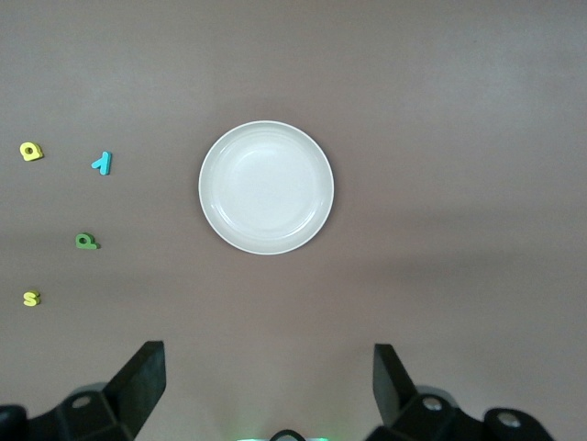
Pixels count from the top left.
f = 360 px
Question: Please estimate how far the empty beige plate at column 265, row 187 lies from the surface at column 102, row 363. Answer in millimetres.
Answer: Just about 426 millimetres.

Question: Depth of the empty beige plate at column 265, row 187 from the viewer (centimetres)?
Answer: That's 54.4 centimetres.

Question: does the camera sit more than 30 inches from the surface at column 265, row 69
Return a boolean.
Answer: false

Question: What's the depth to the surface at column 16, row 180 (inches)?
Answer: Depth: 21.2 inches.

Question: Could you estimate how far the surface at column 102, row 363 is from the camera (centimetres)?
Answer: The depth is 61.7 centimetres.

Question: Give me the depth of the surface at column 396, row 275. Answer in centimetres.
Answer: 58.3 centimetres.

